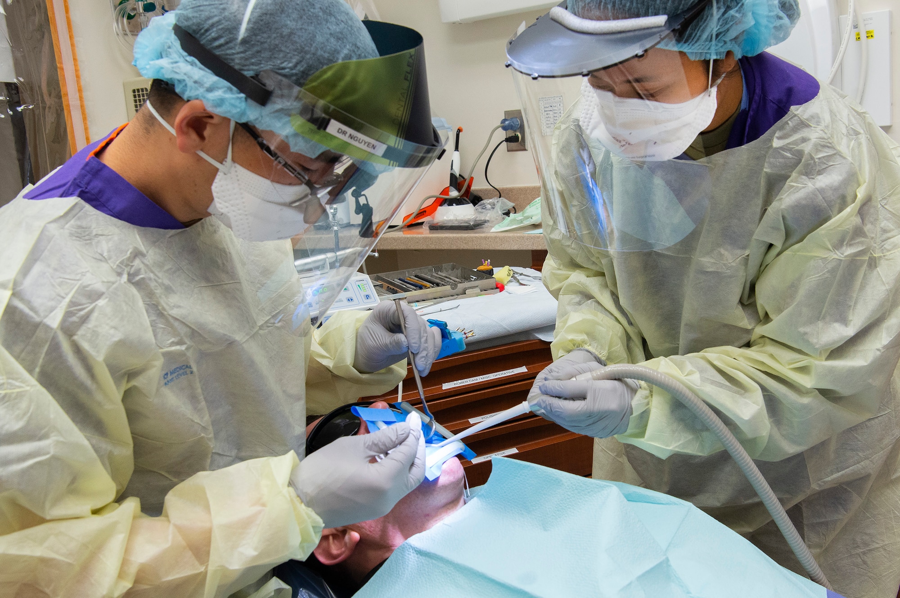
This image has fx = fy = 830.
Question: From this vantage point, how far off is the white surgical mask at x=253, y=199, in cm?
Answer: 83 centimeters

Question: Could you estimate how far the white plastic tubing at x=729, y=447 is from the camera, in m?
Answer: 0.93 meters

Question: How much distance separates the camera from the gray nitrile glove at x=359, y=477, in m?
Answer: 0.88 meters

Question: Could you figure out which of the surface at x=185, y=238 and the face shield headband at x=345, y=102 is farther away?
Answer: the surface at x=185, y=238

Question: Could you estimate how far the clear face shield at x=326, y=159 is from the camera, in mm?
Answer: 810 millimeters

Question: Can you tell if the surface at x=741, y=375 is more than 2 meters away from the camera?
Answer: no

